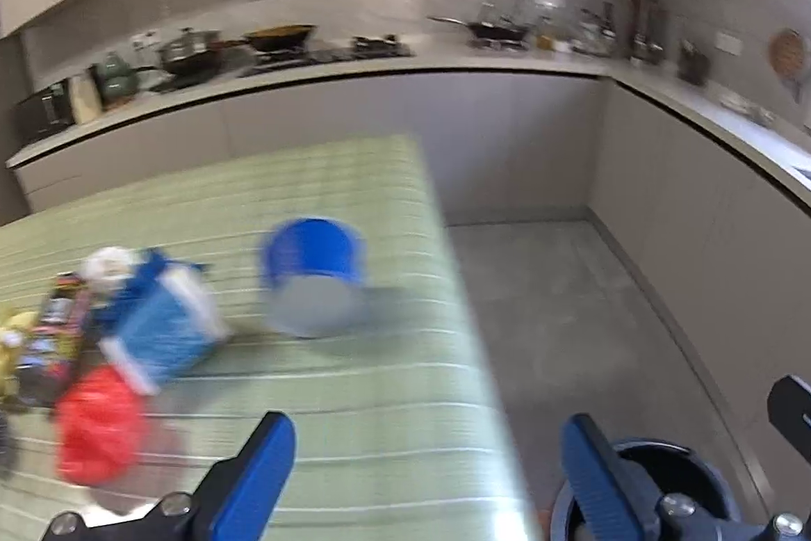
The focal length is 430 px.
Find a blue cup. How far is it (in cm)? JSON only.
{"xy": [313, 276], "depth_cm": 26.4}
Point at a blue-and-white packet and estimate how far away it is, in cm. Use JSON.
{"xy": [167, 331], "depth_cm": 24.8}
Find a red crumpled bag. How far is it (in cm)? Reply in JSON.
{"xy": [98, 434], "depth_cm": 19.3}
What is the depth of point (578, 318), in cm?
149.3
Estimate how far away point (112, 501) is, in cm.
19.9
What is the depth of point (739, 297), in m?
0.997
